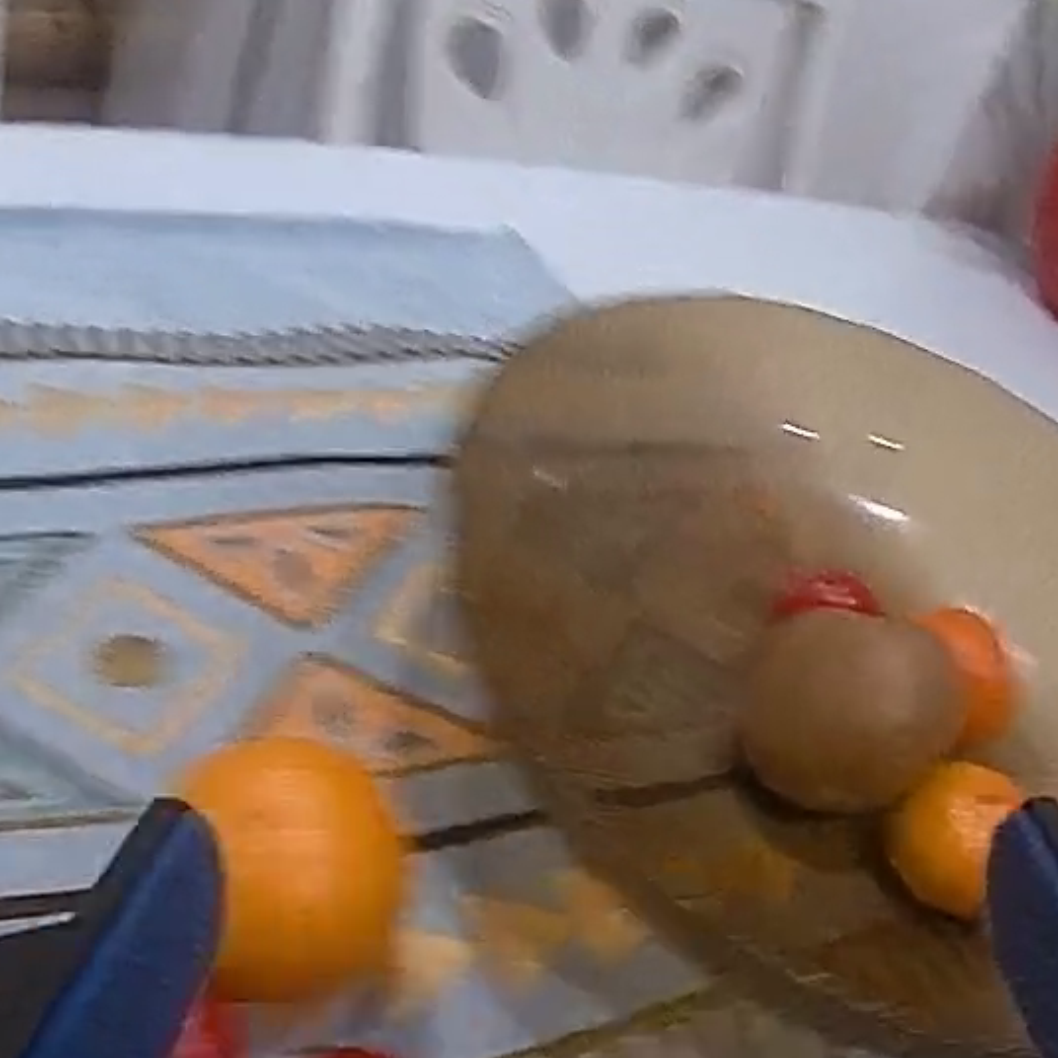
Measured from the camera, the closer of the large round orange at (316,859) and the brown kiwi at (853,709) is the large round orange.
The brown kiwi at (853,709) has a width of 6.1 cm.
